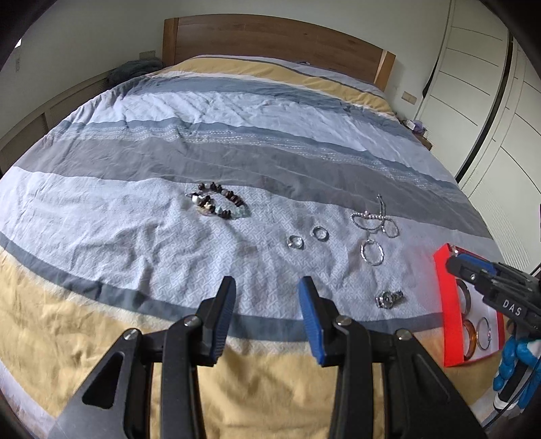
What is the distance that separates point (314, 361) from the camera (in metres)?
0.165

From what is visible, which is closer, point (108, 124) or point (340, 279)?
point (340, 279)

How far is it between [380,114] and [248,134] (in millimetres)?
1004

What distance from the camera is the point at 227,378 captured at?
142mm

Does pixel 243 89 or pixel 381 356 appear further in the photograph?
pixel 243 89

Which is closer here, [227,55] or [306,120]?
[306,120]

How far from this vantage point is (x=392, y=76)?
120.5 centimetres

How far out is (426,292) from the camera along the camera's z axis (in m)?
0.232

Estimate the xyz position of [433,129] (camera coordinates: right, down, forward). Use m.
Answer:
(1.467, -0.869, 1.236)

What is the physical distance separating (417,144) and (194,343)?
1.097 meters

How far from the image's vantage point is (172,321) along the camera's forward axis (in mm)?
168

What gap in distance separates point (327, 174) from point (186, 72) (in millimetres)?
1112

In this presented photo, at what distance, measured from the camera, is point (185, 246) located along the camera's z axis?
223 mm

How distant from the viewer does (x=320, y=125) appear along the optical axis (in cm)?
56.3

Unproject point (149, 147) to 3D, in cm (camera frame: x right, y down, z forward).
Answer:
(-24.0, -16.4, 35.2)

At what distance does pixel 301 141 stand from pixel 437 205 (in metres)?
0.385

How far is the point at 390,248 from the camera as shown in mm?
278
